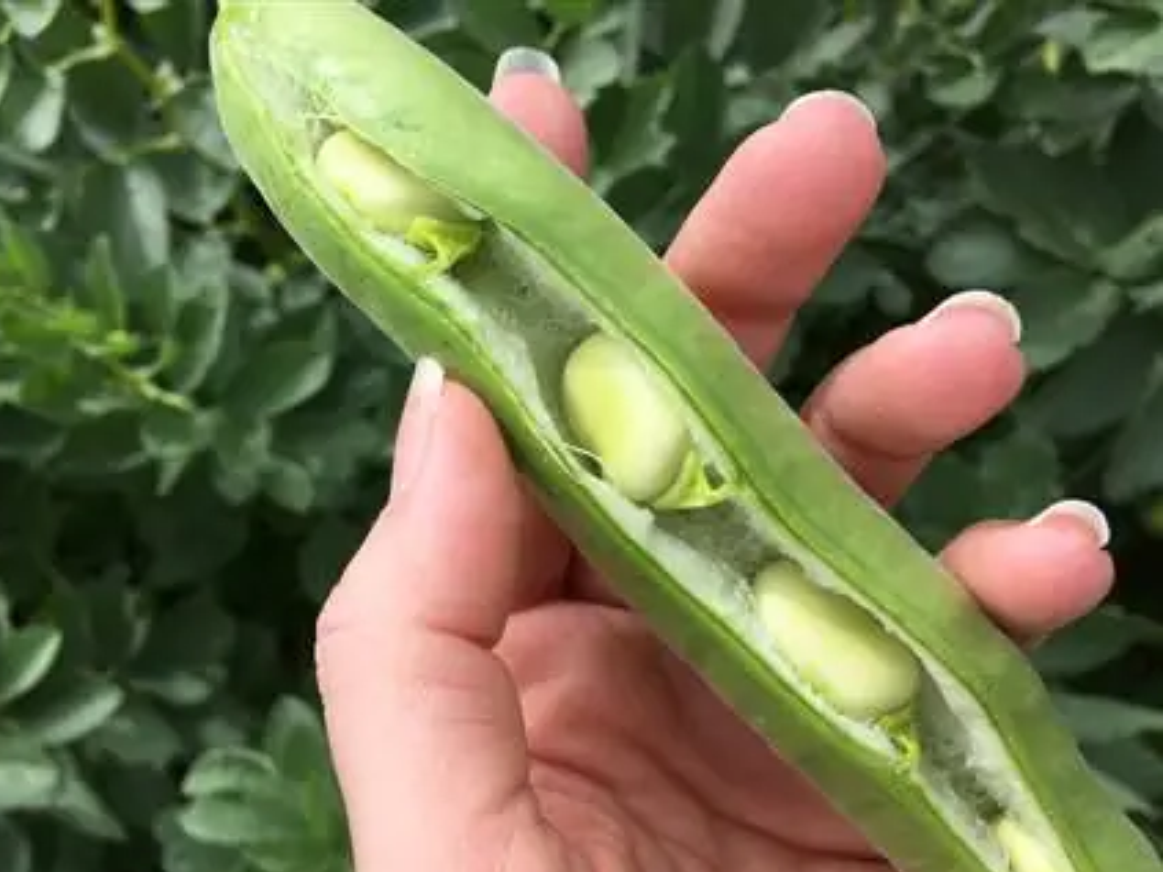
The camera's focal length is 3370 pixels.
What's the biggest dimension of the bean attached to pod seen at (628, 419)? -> End to end, the bean attached to pod seen at (628, 419) spans about 20 millimeters.
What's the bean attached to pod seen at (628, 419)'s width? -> The estimated width of the bean attached to pod seen at (628, 419) is 11 millimeters.
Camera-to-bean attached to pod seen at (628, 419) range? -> From the look of it, the bean attached to pod seen at (628, 419) is 372 millimeters from the camera.
